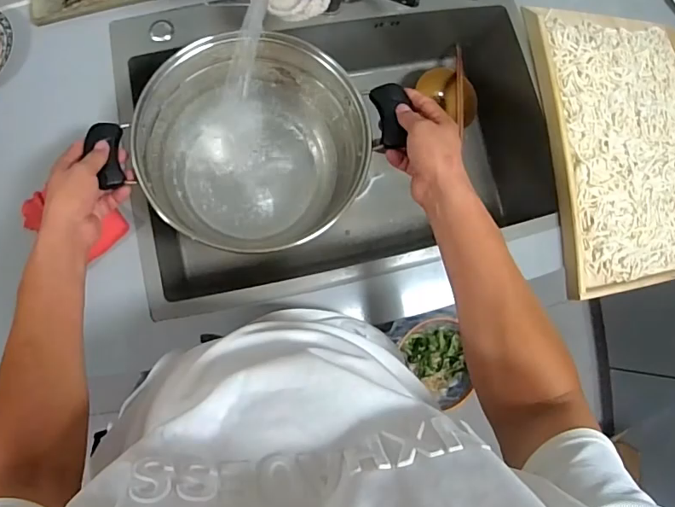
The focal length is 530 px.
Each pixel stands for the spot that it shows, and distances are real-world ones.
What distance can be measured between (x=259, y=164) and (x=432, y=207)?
0.265m

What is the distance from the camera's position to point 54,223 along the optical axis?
1.470 ft

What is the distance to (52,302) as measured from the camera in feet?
1.382

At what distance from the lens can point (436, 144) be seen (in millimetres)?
525

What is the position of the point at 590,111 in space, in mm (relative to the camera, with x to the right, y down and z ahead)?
(431, -216, 780)

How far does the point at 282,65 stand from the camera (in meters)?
0.663

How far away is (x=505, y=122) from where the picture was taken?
0.872m

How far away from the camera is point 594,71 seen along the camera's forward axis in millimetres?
788

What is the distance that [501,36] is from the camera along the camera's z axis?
806 mm

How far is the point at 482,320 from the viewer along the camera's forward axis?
48.4cm

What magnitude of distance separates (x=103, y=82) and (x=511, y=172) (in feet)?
2.250

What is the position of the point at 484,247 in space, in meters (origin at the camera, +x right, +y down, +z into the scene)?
(0.142, -0.003, 0.494)

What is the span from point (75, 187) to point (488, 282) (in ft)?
1.354

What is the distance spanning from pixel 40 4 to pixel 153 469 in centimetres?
68.2

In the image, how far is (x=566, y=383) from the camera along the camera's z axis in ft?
1.404

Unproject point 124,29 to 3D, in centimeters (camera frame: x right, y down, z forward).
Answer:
(-31.1, -32.5, 67.3)
